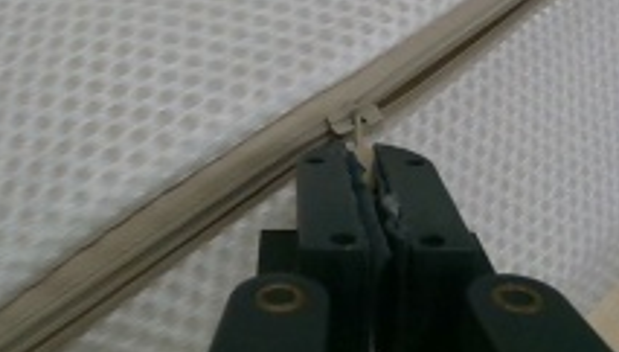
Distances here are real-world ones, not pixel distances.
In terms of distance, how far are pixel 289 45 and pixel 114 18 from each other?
3.6 cm

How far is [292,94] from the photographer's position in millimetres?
129

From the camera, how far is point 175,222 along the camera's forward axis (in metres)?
0.110

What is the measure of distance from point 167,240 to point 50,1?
50mm

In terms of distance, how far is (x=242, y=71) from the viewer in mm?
126

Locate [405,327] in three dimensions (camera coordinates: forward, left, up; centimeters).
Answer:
(7.9, -1.2, -1.9)

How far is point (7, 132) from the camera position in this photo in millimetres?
102

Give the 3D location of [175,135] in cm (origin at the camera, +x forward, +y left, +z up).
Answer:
(11.5, 2.4, 0.7)

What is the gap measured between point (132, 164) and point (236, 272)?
0.086 ft

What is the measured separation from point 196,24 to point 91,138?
0.033 m

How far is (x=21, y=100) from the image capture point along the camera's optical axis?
106 mm

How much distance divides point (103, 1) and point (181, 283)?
0.056 metres

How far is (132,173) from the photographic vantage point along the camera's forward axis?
0.109 meters

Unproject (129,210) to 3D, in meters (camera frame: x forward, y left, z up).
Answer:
(0.107, 0.030, -0.006)

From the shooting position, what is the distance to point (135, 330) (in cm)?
10.0

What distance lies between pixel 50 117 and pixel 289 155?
0.144ft

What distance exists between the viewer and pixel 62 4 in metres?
0.117

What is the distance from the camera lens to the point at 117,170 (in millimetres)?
108
